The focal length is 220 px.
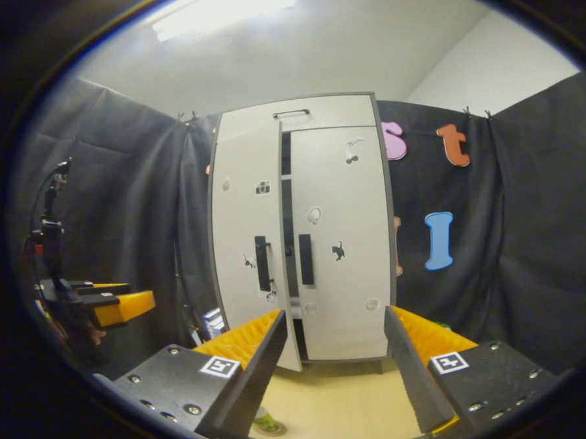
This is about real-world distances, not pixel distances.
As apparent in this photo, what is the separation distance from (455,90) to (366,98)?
1462 millimetres

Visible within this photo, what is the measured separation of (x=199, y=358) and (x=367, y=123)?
2.217ft

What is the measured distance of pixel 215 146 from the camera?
605 mm

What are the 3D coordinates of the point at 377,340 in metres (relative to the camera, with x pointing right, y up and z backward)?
(0.226, -0.403, -0.476)

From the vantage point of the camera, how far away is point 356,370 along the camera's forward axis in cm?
51.0

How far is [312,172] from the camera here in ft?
1.80

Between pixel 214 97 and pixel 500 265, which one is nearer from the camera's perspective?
pixel 500 265

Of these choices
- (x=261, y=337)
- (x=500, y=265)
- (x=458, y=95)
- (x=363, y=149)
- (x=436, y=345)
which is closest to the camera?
(x=436, y=345)

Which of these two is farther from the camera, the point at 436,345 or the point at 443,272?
the point at 443,272

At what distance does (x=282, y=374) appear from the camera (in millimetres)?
539

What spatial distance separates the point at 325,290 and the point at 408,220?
0.58 m

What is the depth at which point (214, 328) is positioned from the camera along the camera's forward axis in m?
0.59

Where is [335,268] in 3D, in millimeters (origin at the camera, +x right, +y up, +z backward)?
(106, -146, -518)

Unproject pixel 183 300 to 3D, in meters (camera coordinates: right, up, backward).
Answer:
(-0.592, -0.461, -0.909)

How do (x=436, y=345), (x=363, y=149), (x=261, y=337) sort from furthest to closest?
(x=363, y=149) → (x=261, y=337) → (x=436, y=345)

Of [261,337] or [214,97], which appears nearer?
[261,337]

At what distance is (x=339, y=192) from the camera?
20.88 inches

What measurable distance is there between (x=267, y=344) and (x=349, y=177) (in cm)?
50.6

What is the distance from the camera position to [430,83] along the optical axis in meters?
1.41

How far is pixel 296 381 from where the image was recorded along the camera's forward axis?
494mm

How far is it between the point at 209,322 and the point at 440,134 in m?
1.42

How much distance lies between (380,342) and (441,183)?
2.770 ft

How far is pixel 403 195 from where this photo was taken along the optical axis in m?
0.84
